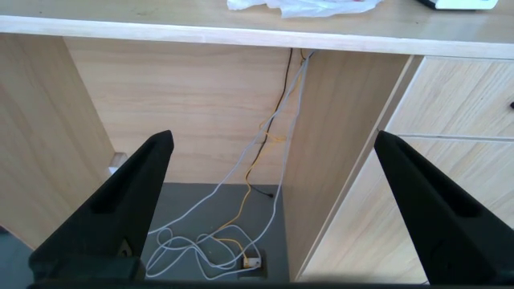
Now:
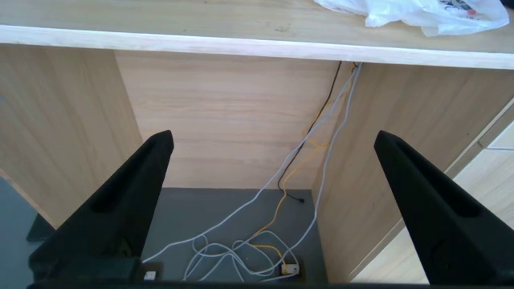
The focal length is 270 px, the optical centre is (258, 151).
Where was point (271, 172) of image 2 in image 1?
[239, 166]
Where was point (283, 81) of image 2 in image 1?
[236, 74]
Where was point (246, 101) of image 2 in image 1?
[203, 95]
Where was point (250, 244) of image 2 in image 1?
[215, 238]
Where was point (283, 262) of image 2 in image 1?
[244, 256]
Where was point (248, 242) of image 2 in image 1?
[212, 236]
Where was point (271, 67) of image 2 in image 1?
[222, 60]
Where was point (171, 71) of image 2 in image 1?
[125, 64]
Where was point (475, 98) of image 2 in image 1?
[376, 85]
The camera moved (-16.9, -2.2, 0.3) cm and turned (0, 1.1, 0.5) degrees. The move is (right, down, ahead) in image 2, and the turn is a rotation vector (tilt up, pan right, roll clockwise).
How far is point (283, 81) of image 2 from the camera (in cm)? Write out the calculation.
In image 1: (236, 74)
Lens distortion: small
Without the rotation = (236, 74) rotated by (0, -1.1, -0.5) degrees = (230, 74)
Parallax in x = 230 - 283 = -53 px
Pixels from centre = 230 - 258 = -28 px
Depth = (focal length * move right - pixels from centre * move ahead) / parallax = (270 * (-16.9) - (-28) * 0.3) / (-53) = (-4563 - (-8.4)) / (-53) = -4554.6 / (-53) = 85.9 cm
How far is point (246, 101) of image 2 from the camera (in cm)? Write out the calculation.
In image 1: (203, 95)
Lens distortion: small
Without the rotation = (203, 95) rotated by (0, -1.1, -0.5) degrees = (197, 95)
Parallax in x = 197 - 246 = -49 px
Pixels from centre = 197 - 258 = -61 px
Depth = (focal length * move right - pixels from centre * move ahead) / parallax = (270 * (-16.9) - (-61) * 0.3) / (-49) = (-4563 - (-18.3)) / (-49) = -4544.7 / (-49) = 92.7 cm
